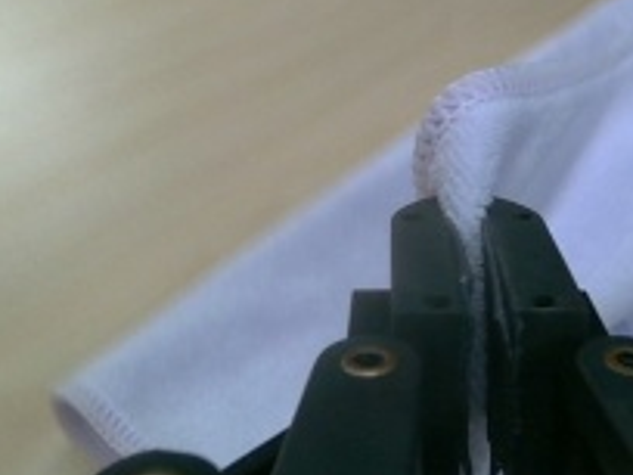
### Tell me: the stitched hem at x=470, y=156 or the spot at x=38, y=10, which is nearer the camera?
The stitched hem at x=470, y=156, I think.

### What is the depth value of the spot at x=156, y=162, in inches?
The spot at x=156, y=162 sits about 11.3 in away.

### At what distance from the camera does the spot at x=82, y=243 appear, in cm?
25.7 cm.

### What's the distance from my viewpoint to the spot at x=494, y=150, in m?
Somewhere near 0.134 m.

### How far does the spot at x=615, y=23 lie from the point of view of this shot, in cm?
I'd say 39.2 cm.

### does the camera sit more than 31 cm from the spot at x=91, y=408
Nope.

